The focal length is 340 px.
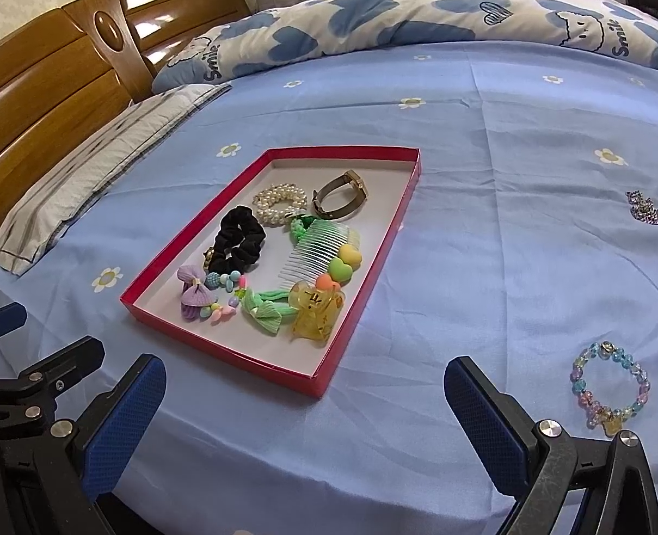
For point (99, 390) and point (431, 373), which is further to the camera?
point (99, 390)

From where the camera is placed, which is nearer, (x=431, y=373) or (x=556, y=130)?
(x=431, y=373)

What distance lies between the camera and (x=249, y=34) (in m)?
0.851

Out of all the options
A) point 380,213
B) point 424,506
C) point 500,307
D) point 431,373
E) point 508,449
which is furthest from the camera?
point 380,213

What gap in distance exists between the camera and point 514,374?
0.182m

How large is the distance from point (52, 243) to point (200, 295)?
44.0cm

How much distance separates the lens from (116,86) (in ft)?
2.872

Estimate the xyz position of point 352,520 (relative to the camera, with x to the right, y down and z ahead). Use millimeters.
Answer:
(16, 135, 142)

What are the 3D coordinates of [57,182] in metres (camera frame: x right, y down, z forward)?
(-0.610, -0.192, 0.558)

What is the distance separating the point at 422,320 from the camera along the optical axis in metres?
0.230

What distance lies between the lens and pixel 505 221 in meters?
0.281

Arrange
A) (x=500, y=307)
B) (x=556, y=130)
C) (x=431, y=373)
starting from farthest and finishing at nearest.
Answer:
(x=556, y=130) → (x=500, y=307) → (x=431, y=373)

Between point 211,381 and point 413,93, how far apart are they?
1.794 ft

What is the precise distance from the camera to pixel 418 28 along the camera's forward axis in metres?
0.707

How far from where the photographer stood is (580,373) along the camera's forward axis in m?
0.167

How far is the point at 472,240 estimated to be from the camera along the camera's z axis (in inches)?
10.81

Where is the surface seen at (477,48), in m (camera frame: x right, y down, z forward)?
(0.387, -0.544, 0.655)

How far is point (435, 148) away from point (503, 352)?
282 mm

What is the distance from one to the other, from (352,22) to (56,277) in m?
0.939

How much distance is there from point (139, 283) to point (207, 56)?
0.912 meters

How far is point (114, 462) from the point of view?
0.064 m

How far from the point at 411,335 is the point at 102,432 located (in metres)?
0.196

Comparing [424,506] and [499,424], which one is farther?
[424,506]
